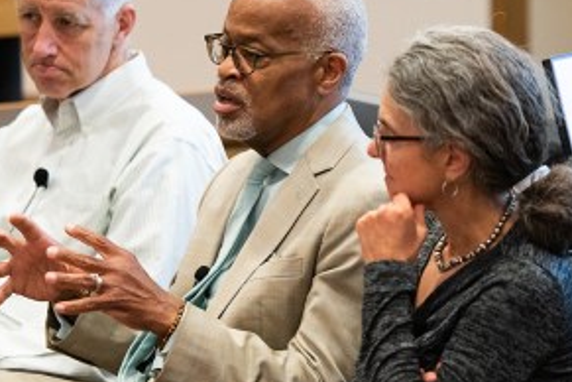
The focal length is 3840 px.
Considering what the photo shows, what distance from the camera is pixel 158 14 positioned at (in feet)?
42.5

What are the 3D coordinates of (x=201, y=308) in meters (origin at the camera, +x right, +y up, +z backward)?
(-0.13, -0.18, -5.78)

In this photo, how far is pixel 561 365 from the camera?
181 inches

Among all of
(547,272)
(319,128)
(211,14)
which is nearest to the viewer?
(547,272)

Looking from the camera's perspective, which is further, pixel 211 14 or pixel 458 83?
pixel 211 14

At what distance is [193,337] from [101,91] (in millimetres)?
1469

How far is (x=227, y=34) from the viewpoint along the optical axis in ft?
18.8

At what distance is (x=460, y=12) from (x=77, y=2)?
676 cm

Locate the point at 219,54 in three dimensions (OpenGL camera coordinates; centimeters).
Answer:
(-10, 21, -591)

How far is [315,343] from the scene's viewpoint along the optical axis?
5.21m

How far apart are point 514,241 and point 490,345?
234 mm

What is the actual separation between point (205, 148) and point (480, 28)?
155 centimetres

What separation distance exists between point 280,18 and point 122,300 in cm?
63

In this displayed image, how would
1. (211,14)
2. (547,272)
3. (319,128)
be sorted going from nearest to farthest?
(547,272) → (319,128) → (211,14)

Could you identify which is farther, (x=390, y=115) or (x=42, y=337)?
(x=42, y=337)

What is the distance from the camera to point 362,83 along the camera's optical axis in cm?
1325

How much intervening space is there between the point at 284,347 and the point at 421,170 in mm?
659

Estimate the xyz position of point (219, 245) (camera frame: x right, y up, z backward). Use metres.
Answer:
(-0.10, -0.08, -5.86)

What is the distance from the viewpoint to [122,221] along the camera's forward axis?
6.23m

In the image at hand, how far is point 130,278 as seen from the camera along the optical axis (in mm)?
5216

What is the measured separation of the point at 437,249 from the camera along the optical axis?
198 inches

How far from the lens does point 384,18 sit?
13.1m

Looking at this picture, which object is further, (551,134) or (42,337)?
(42,337)
